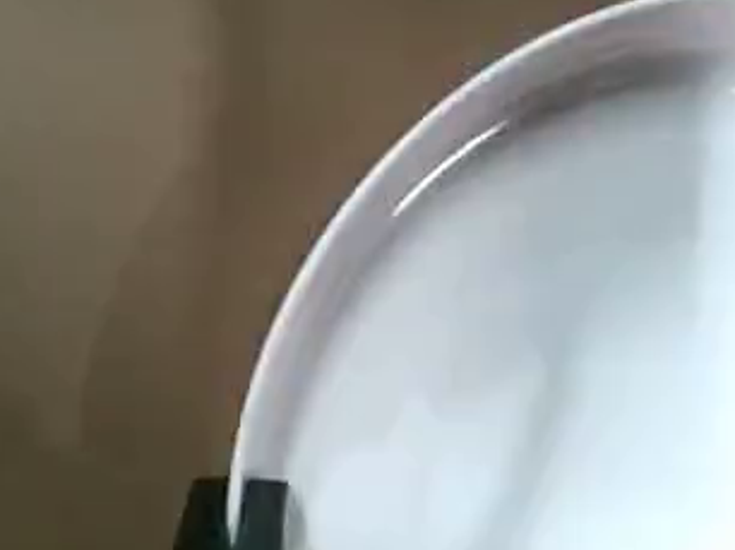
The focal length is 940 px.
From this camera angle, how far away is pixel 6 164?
13.9cm

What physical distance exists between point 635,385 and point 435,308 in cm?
4.4

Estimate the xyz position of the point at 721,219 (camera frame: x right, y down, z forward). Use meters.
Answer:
(0.065, -0.010, 0.178)

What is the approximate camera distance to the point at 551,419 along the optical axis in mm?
175

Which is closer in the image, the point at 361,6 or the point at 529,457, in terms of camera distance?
the point at 361,6

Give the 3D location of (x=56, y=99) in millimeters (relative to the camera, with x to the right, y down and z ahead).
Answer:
(-48, -27, 140)

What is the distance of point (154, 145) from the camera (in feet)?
0.48

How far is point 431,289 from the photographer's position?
0.532ft

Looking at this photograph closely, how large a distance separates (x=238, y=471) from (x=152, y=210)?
0.04 m

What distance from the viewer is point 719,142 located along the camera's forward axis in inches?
6.82

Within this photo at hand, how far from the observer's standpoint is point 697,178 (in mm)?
174

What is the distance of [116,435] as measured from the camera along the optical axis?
0.15m

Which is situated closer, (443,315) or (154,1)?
(154,1)

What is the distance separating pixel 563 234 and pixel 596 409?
0.113 ft

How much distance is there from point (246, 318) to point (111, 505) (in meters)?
0.04

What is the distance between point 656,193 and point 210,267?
0.267 ft

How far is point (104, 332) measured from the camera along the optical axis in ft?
0.49

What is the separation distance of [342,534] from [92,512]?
4.3 cm

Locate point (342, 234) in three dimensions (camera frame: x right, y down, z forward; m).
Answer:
(-0.004, -0.007, 0.152)

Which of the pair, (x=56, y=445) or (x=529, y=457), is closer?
(x=56, y=445)

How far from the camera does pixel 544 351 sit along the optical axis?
0.565ft
